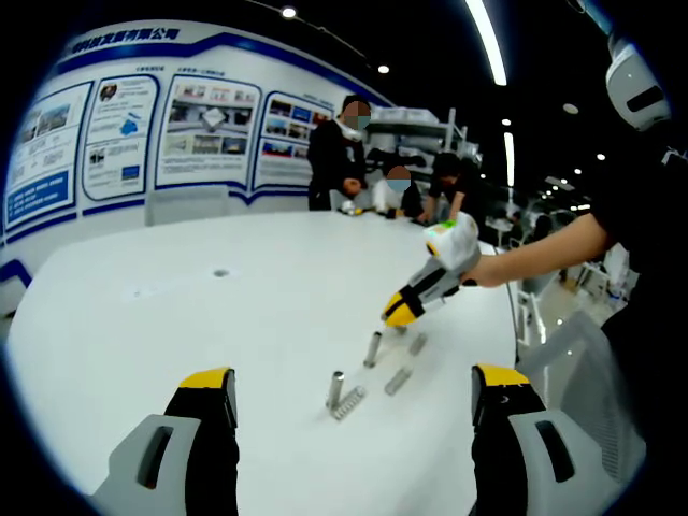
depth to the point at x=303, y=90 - 1.977m
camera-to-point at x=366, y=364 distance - 0.298m
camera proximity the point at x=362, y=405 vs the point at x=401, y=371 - the point at x=362, y=405
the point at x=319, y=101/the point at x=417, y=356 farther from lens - the point at x=319, y=101
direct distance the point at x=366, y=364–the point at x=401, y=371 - 0.051m
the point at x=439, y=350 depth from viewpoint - 0.346m
